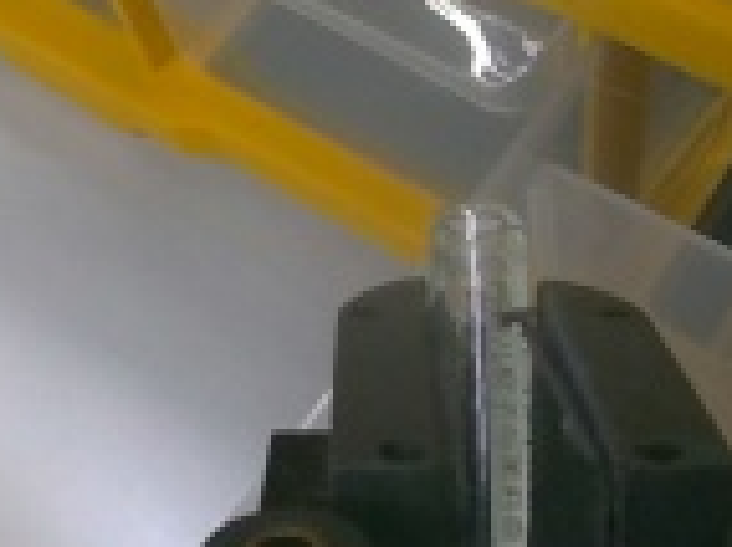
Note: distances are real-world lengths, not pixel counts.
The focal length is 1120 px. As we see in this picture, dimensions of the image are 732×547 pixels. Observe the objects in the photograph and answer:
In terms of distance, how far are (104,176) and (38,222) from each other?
0.021 metres

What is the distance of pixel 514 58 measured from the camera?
16.2 cm

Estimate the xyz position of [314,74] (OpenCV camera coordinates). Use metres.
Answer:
(-0.010, -0.041, 0.231)

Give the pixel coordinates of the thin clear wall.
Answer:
(478, 273)

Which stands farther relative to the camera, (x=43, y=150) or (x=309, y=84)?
(x=43, y=150)

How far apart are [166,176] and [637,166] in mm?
144

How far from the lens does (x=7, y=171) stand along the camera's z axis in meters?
0.297

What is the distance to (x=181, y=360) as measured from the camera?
10.22 inches

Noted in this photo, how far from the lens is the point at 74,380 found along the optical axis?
262 millimetres

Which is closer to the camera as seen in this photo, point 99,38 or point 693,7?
point 693,7

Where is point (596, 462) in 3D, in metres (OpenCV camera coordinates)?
(0.016, 0.013, 0.075)

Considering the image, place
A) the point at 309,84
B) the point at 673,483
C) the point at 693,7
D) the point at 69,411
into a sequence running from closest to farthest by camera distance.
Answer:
the point at 673,483 < the point at 693,7 < the point at 309,84 < the point at 69,411

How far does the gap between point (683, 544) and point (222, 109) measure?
207 millimetres

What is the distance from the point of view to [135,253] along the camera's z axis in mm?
277

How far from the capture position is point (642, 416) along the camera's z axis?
78 mm

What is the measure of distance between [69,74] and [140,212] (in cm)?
3.9

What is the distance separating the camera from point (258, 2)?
22.1cm

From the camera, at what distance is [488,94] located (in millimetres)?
164
